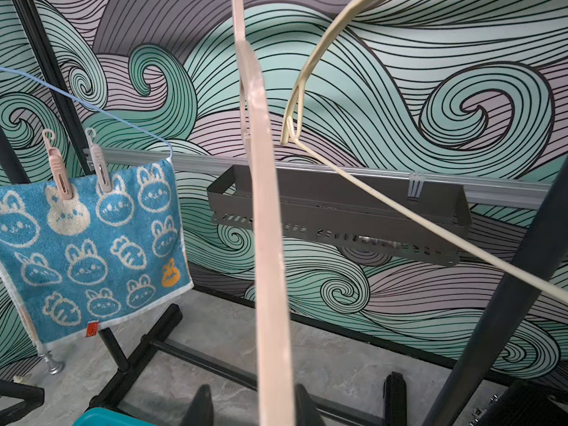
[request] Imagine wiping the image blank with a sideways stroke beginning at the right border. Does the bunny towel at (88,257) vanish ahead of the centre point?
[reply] no
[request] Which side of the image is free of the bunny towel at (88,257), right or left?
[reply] right
